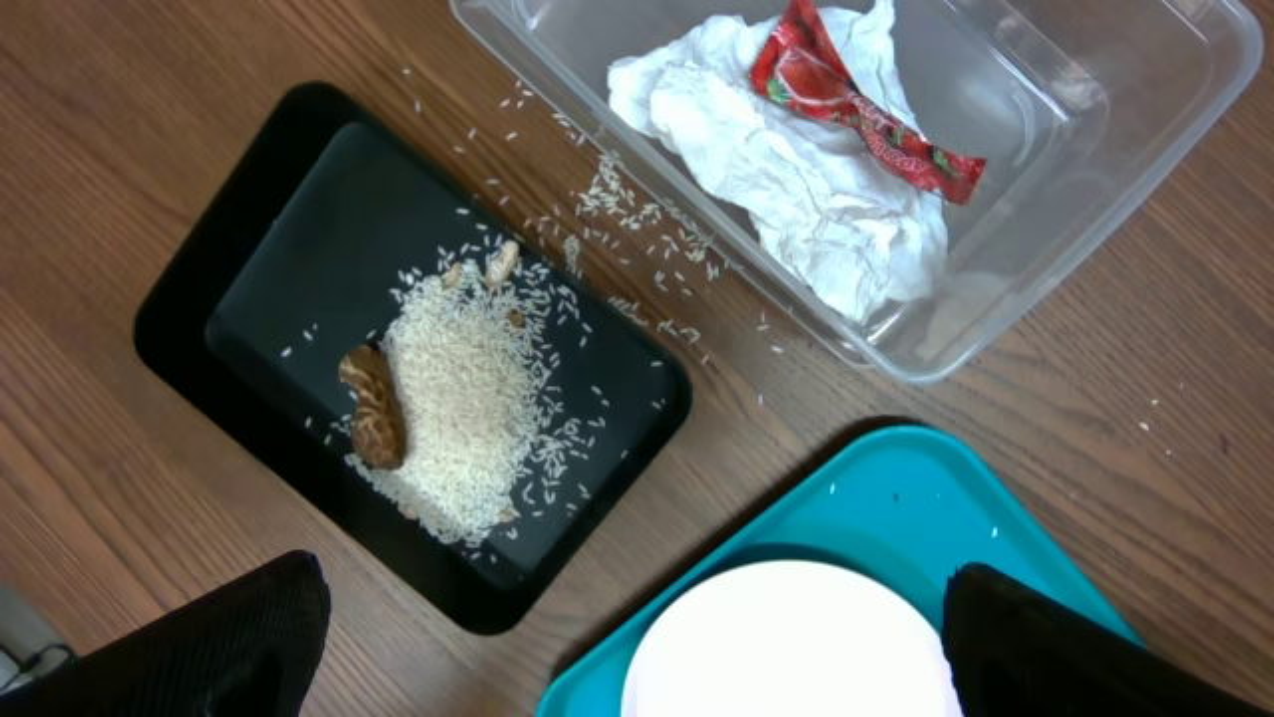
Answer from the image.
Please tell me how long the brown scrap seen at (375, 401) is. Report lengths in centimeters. Looks like 7.2 cm.
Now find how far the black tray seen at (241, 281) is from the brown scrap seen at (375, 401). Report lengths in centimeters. Approximately 11.5 cm.
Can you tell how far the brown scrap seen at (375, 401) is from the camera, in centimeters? About 35.9 cm from the camera.
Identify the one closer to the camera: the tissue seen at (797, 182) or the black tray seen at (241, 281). The tissue, it seems.
